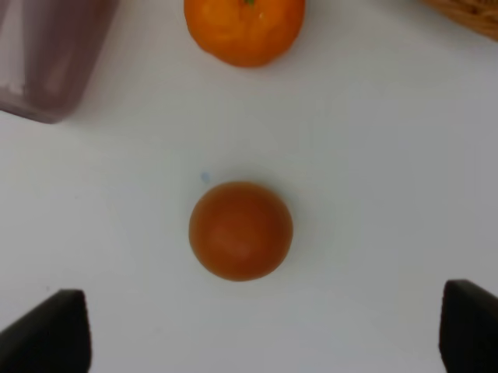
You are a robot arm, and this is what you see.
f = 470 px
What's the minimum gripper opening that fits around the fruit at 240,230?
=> 6.5 cm
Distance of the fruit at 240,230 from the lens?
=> 27.8 cm
